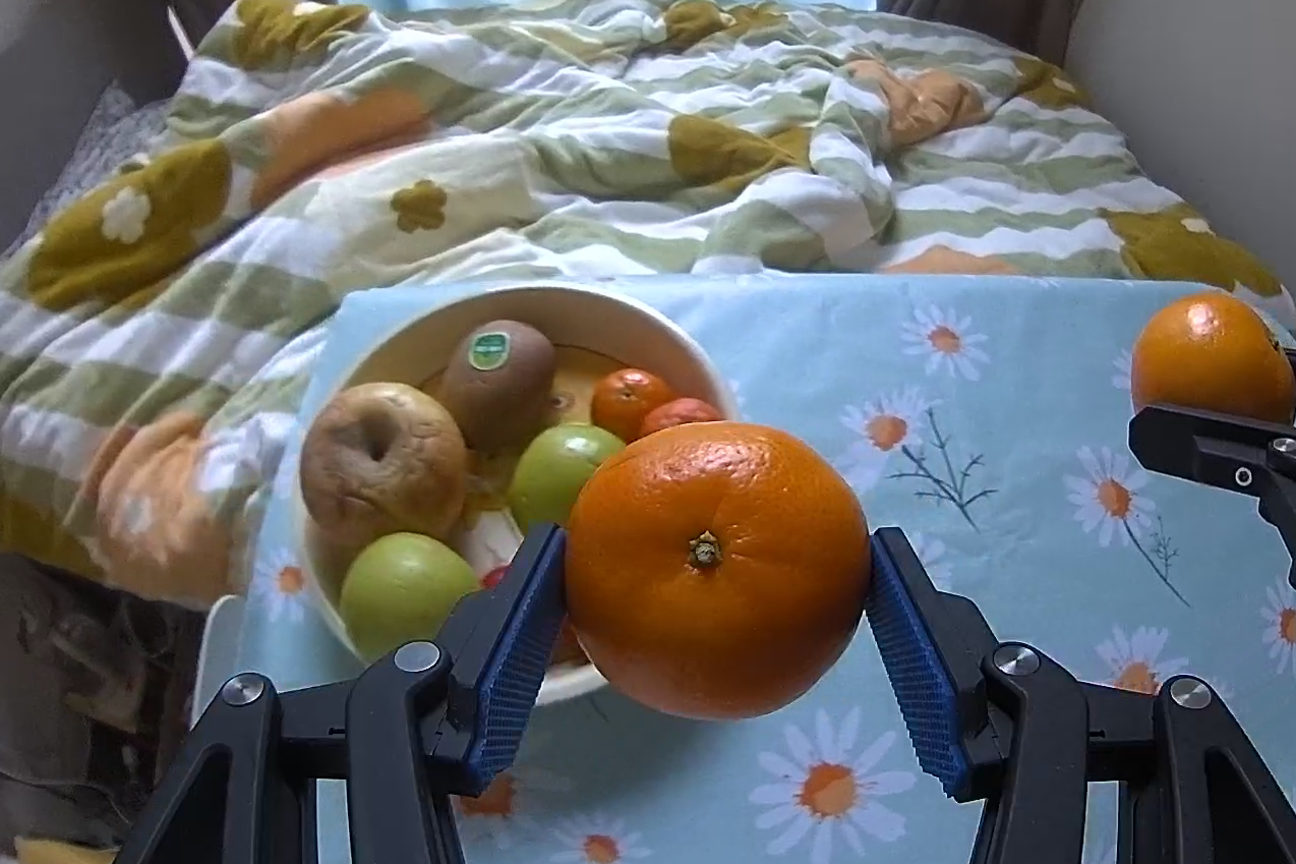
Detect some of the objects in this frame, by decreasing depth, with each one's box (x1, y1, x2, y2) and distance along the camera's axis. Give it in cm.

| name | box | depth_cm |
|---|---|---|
| white bowl | [293, 283, 739, 704] | 29.9 |
| brown kiwi | [436, 320, 556, 453] | 25.9 |
| small red tomato | [638, 398, 723, 438] | 24.2 |
| green apple | [508, 424, 626, 531] | 21.6 |
| green apple | [339, 532, 479, 663] | 17.6 |

